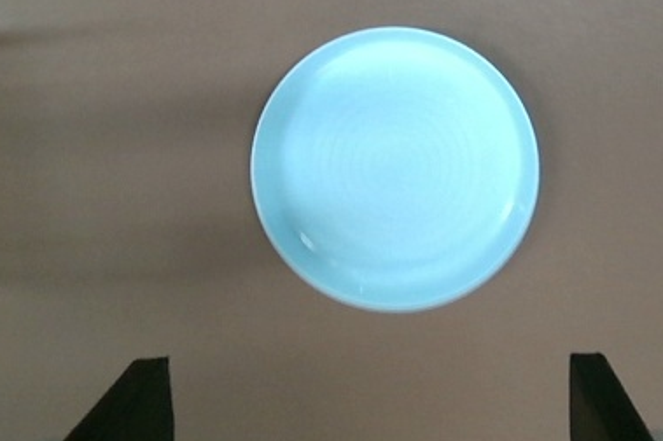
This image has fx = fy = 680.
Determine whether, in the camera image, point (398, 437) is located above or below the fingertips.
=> Below.
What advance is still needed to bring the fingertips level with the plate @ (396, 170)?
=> 11.2 in.
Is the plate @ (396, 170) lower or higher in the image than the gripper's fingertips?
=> Higher.
